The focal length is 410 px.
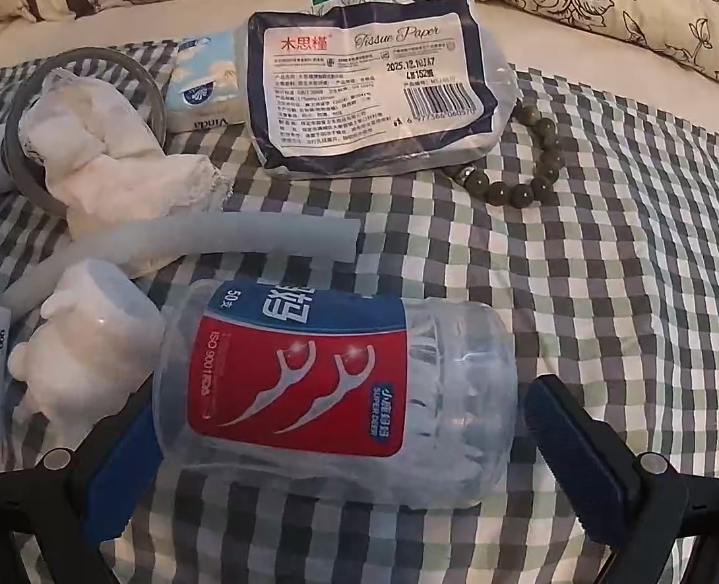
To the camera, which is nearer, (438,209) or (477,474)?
(477,474)

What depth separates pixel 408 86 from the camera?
0.171 m

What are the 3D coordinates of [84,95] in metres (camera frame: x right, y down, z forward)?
(-0.111, -0.077, 0.122)

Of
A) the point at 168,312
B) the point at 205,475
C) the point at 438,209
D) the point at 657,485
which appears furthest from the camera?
the point at 438,209

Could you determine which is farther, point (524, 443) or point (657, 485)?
point (524, 443)

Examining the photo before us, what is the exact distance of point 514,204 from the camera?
0.181 metres

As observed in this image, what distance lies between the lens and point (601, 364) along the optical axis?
5.36 inches

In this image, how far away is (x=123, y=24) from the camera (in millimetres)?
267

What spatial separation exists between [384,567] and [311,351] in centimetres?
8.2

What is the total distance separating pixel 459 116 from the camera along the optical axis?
0.551 ft

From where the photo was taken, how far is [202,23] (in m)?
0.257

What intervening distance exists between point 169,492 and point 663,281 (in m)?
0.228

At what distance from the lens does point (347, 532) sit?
0.387ft

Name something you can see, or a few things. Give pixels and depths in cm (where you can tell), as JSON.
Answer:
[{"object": "tissue pack", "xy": [372, 91], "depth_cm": 17.1}, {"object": "checked cloth", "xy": [656, 276], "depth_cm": 15.4}, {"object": "white figurine", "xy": [88, 342], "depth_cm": 10.8}, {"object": "white tube", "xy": [200, 243], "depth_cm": 14.9}, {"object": "bead bracelet", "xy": [520, 191]}, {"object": "floss-pick jar", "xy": [339, 381], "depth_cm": 9.1}]

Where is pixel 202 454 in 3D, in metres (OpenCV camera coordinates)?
(-0.039, 0.041, 0.091)

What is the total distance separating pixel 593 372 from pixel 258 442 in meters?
0.121

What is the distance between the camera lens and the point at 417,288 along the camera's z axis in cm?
16.1

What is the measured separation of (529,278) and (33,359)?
0.198 meters
